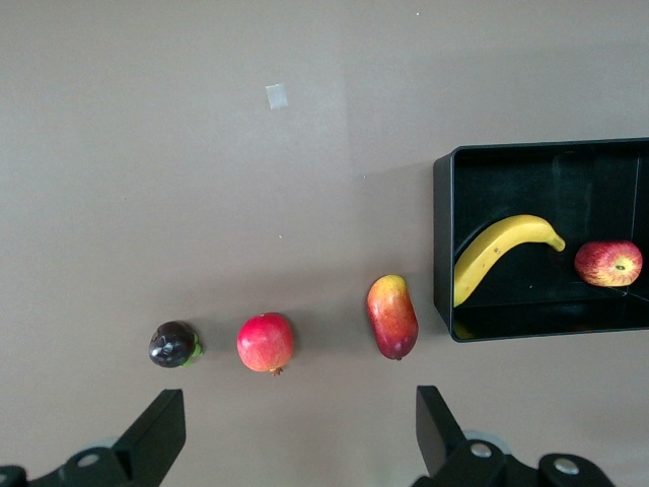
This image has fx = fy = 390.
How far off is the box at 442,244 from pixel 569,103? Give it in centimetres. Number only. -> 27.1
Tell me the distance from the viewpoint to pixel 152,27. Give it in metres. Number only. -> 0.502
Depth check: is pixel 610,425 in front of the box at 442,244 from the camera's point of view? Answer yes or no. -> No.
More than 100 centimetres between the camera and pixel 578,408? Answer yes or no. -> No.
